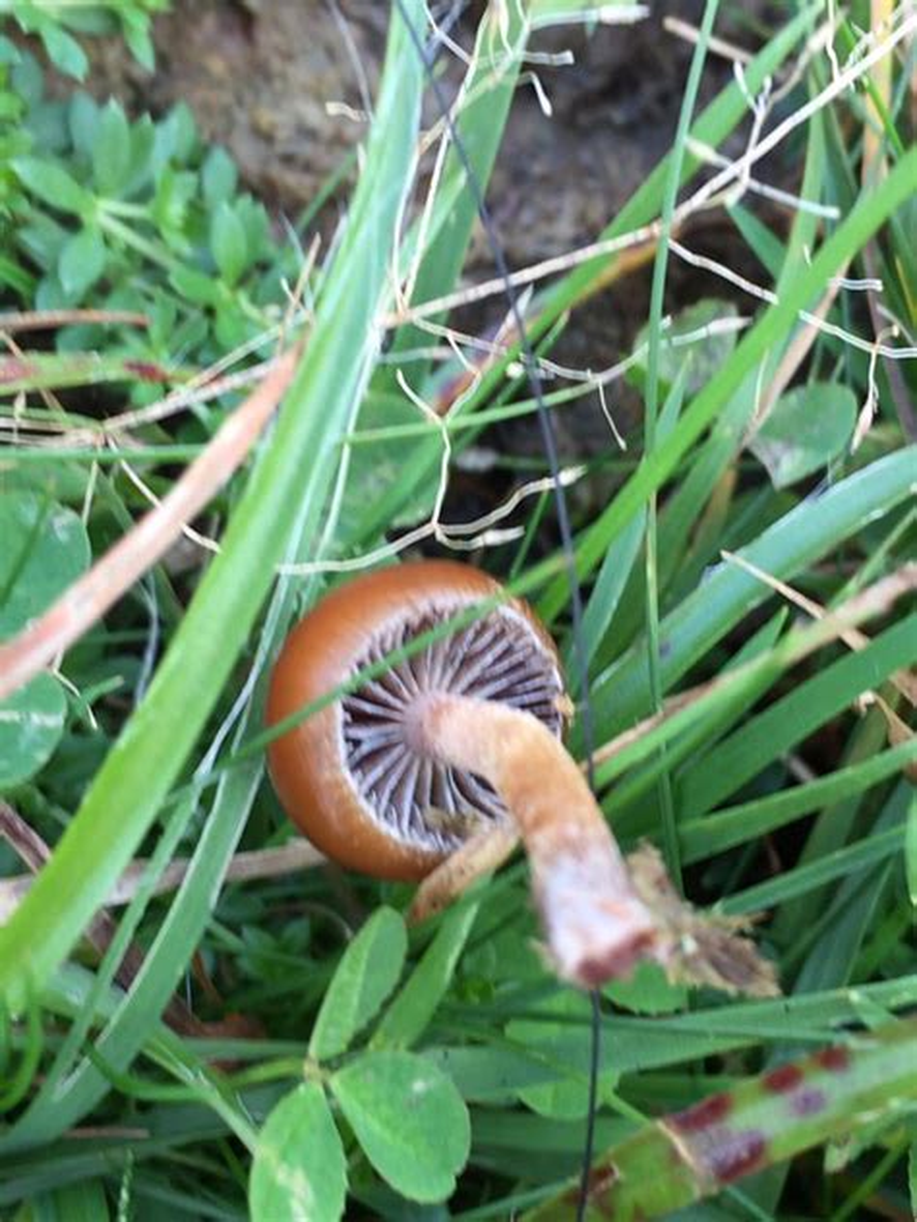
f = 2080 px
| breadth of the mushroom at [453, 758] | 0.9 inches |
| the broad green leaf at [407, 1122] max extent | 0.5 inches |
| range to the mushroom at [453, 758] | 6.5 inches |
